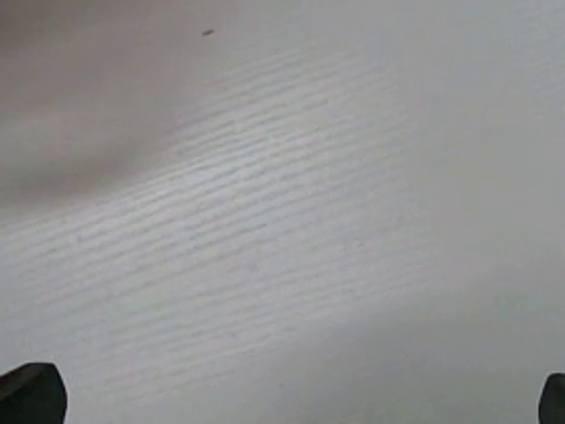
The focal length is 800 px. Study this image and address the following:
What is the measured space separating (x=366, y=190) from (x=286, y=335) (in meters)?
0.068

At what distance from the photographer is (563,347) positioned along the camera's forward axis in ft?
1.026

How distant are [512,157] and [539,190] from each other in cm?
1.7

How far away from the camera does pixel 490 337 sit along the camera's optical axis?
1.037 ft

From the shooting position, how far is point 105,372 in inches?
12.93

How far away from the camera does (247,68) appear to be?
1.130 ft

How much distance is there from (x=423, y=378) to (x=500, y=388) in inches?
1.24

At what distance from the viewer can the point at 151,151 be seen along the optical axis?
342 mm

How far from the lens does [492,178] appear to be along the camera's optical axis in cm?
32.7

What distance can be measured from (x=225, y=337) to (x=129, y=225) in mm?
62

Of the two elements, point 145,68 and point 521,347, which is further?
point 145,68

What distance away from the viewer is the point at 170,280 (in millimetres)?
332

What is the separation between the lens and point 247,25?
347mm

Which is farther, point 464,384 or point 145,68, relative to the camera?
point 145,68

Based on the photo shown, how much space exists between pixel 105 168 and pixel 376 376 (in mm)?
142

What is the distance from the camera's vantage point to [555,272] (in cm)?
31.8

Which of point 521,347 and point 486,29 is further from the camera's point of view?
point 486,29

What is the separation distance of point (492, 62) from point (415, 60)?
0.105 feet

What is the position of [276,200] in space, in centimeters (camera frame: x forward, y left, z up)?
(33.4, 0.2, 0.4)

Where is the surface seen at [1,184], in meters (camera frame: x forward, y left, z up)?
(0.346, 0.118, 0.011)

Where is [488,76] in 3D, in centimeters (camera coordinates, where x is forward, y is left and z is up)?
(33.4, -8.6, 5.6)
